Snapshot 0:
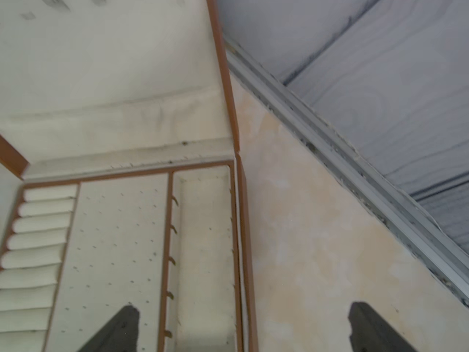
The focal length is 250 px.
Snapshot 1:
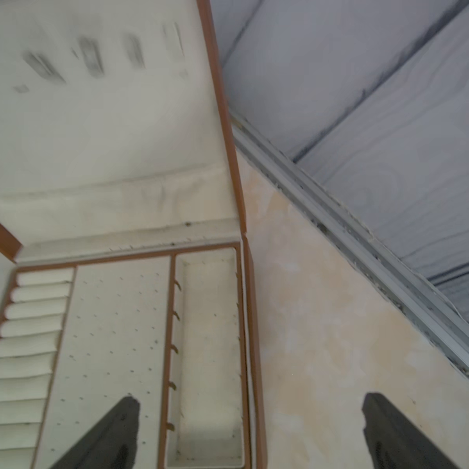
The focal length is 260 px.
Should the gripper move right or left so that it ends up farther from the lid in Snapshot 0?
Right
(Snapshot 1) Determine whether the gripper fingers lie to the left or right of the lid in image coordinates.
Right
